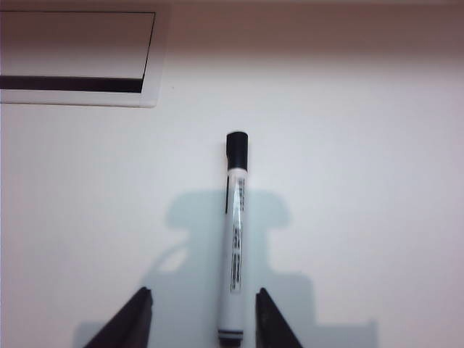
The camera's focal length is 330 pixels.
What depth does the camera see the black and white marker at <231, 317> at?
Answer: 21 cm
